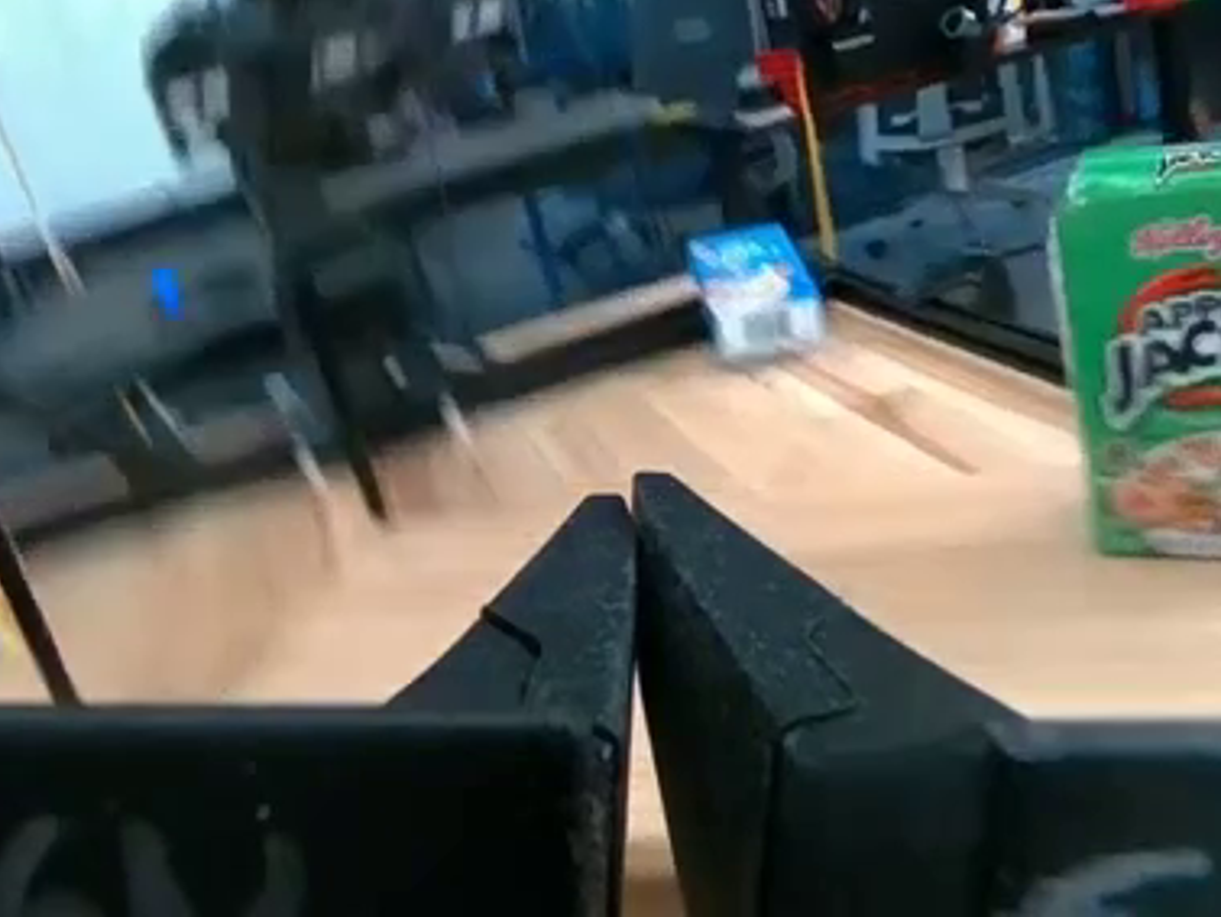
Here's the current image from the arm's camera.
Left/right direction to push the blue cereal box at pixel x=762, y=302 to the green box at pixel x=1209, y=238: right.
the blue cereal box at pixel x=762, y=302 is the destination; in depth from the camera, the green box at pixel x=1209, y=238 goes farther
